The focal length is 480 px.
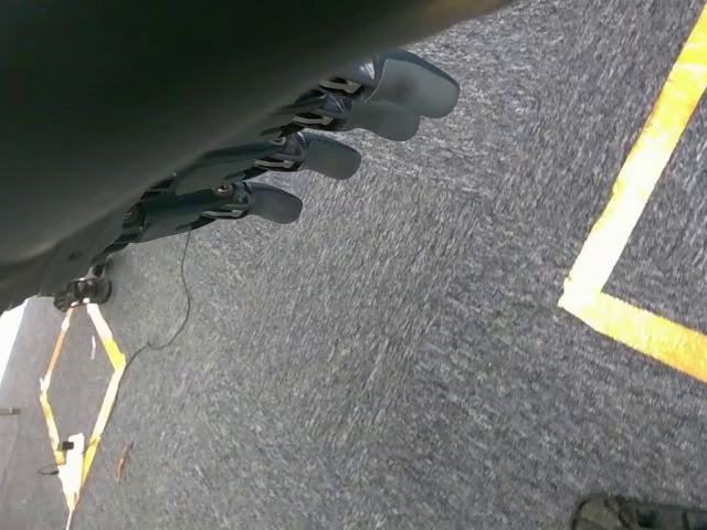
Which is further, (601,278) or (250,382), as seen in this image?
(250,382)

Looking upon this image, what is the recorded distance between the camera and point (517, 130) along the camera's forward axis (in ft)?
1.724

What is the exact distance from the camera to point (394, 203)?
0.614 m

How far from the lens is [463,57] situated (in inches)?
23.14

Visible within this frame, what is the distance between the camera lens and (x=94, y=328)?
3.598 ft

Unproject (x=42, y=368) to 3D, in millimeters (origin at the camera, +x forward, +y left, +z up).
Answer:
(1256, 836, -278)

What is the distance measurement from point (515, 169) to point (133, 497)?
859 millimetres

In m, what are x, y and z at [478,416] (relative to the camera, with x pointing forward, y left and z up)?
(0.493, -0.129, -0.156)

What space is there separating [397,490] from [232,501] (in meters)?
0.294

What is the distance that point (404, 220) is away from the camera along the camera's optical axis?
23.57 inches

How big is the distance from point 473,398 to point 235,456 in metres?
0.396

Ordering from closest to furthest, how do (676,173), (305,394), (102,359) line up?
(676,173) → (305,394) → (102,359)

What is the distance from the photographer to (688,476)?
14.89 inches

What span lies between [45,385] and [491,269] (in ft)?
4.004

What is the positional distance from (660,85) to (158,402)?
879mm

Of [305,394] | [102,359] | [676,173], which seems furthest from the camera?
[102,359]

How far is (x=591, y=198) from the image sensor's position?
463 millimetres

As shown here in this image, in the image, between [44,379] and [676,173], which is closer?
[676,173]

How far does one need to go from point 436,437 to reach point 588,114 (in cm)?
37.1

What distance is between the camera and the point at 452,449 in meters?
0.502

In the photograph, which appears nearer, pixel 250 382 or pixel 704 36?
pixel 704 36

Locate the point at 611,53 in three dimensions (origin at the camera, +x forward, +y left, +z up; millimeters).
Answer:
(477, -258, 212)

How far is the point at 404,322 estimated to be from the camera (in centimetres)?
57.0
